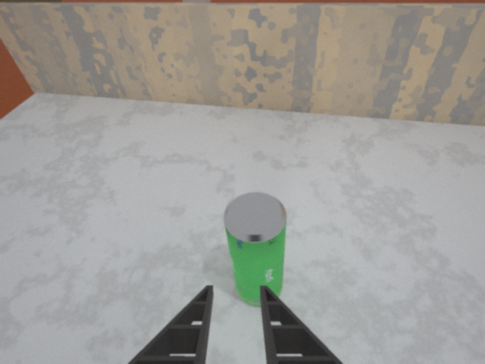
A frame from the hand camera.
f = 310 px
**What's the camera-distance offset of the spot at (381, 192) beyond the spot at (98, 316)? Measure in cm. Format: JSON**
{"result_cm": 9.7}

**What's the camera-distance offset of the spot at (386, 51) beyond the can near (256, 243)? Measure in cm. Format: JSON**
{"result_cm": 23.6}

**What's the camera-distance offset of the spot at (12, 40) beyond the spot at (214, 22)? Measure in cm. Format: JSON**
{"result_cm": 12.1}

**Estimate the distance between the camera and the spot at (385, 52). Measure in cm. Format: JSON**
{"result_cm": 48.0}

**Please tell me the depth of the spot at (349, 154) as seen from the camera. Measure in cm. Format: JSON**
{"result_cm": 49.6}

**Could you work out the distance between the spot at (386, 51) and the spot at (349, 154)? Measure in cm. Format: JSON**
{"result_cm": 16.6}

